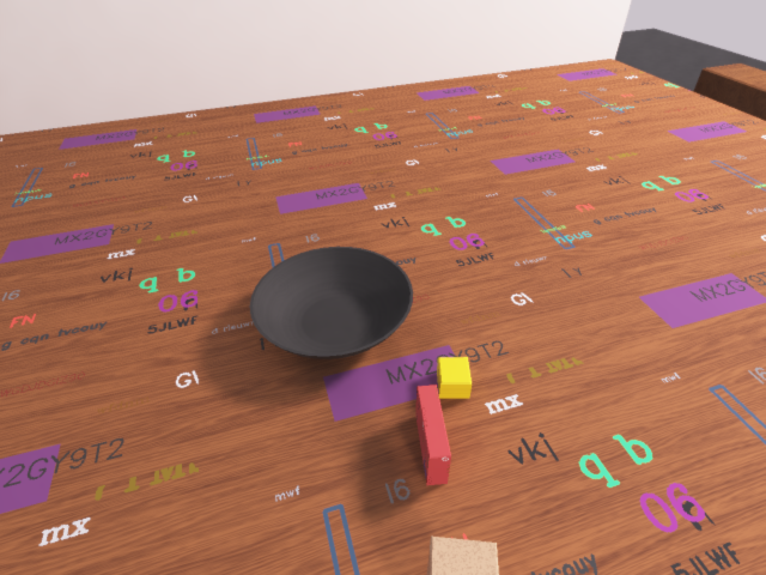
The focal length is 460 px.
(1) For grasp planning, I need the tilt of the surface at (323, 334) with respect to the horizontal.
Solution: Around 0 degrees.
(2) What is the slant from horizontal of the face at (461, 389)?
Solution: Around 88 degrees.
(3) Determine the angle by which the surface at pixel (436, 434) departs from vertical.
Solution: Around 90 degrees.
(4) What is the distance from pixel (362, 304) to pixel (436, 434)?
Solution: Around 0.199 m.
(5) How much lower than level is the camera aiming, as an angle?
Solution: Around 41 degrees.
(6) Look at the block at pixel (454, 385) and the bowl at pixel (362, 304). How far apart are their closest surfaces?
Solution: Around 0.046 m.
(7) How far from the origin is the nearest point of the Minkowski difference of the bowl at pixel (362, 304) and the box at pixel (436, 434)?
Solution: Around 0.060 m.
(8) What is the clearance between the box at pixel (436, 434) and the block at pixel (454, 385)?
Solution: Around 0.016 m.
